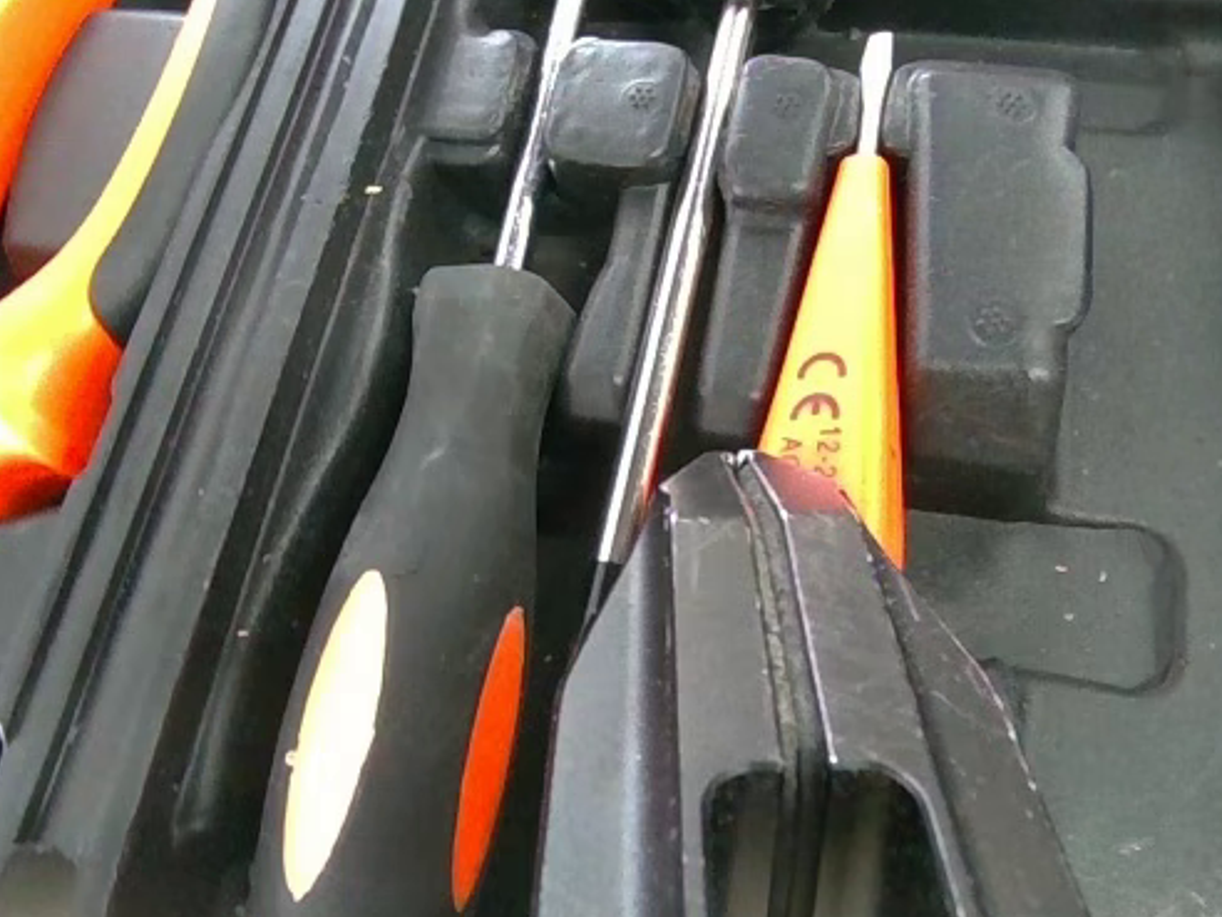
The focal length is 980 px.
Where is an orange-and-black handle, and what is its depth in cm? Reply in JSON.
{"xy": [403, 684], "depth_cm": 9.8}
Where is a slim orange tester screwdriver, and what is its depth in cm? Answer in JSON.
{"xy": [850, 324], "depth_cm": 10.9}
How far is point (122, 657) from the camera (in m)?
0.10
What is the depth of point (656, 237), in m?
0.12
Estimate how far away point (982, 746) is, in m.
0.06
